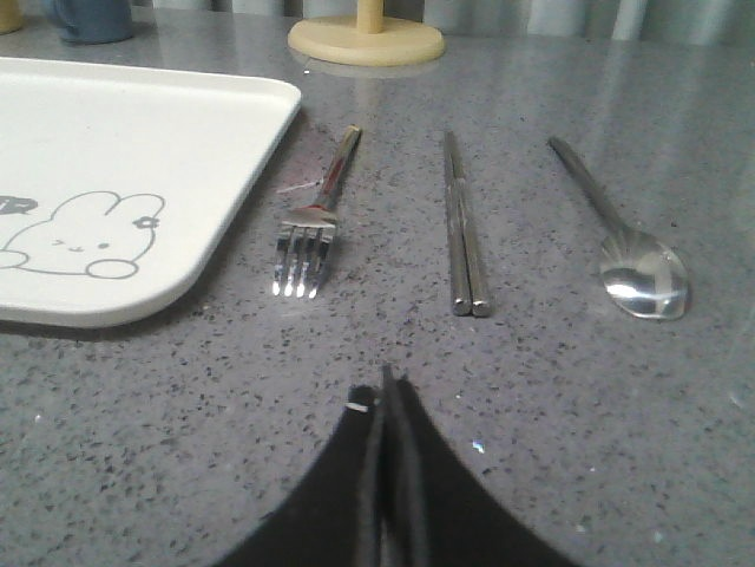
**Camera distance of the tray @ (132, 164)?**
~31.7 centimeters.

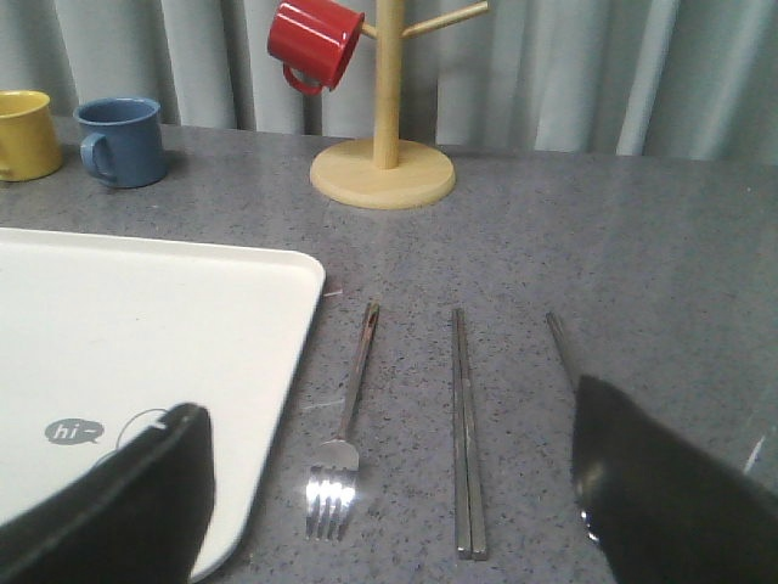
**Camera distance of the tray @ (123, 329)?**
~40.3 centimeters.

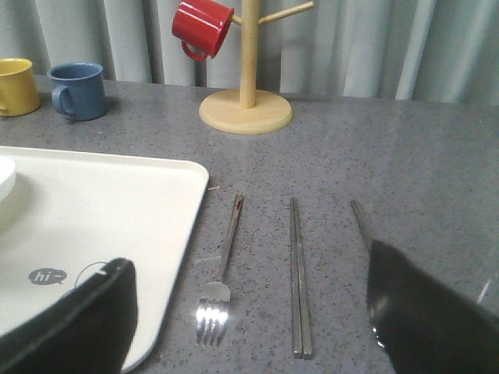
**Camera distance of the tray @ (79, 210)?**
~40.4 centimeters.

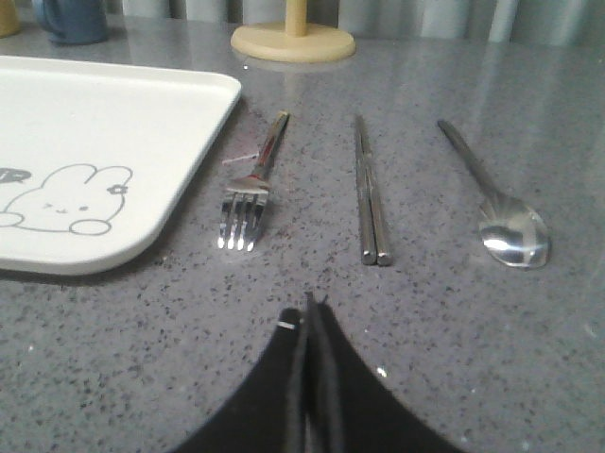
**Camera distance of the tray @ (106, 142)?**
~32.0 centimeters.

